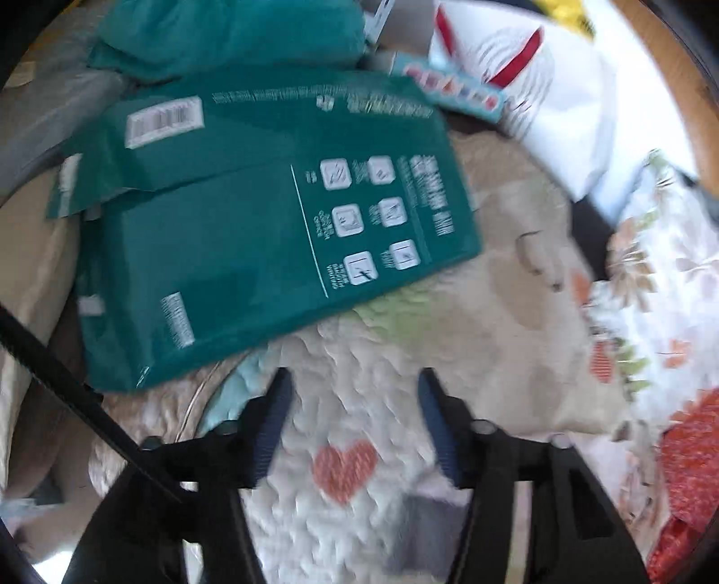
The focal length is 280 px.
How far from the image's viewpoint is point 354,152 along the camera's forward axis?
0.179m

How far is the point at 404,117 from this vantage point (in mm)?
201

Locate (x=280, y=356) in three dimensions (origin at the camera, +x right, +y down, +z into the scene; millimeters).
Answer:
(-48, 36, 171)

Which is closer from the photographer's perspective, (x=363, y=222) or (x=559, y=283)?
(x=363, y=222)

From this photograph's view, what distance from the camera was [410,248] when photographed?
20.2cm

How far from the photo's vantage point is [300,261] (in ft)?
0.539

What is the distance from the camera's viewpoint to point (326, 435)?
156mm

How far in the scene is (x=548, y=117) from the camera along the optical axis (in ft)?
0.956

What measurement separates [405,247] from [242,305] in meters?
0.121

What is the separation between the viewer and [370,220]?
18.5 centimetres

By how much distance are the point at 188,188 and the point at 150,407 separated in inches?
5.33

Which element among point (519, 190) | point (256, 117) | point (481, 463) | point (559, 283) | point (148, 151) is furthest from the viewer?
point (519, 190)

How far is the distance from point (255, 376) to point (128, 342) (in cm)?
8.3

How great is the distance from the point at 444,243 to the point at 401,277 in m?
0.055

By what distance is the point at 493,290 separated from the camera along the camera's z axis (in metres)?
0.263

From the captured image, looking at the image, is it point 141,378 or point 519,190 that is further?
point 519,190

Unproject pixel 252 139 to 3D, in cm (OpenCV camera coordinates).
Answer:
(-6.6, -10.4, 14.7)
